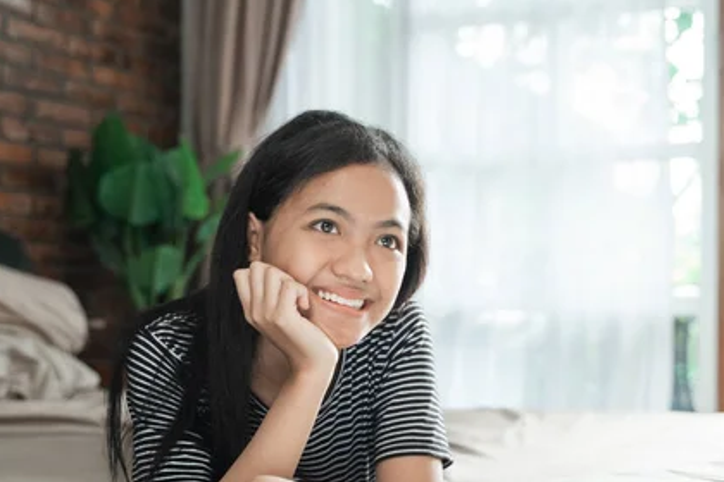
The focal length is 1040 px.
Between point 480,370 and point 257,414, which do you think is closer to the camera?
point 257,414

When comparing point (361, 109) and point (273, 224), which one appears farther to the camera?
point (361, 109)

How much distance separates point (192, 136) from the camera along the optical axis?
408 centimetres

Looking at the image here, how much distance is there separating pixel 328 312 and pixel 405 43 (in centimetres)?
263

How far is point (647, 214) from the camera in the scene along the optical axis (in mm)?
3265

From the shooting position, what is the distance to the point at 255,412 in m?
1.35

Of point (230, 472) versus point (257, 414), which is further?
point (257, 414)

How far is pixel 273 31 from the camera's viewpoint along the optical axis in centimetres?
388

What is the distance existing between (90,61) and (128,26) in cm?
26

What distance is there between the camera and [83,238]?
12.6 ft

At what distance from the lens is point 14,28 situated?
355 centimetres

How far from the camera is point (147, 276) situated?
3463mm

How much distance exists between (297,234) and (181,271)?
8.09 ft

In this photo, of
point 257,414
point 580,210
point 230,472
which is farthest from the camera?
point 580,210

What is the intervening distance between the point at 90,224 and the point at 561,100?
1.63 m

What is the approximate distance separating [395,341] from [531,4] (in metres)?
2.35

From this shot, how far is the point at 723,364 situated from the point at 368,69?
160 centimetres

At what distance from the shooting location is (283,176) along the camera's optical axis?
4.13 ft

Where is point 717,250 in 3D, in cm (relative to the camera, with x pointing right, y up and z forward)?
(110, -3, 318)

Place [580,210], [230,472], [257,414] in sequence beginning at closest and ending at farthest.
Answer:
[230,472], [257,414], [580,210]

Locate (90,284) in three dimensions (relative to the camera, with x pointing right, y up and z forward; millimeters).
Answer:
(-996, -162, 3863)

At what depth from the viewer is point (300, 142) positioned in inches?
49.5

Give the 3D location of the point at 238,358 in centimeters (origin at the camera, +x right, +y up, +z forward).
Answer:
(-15, -14, 124)
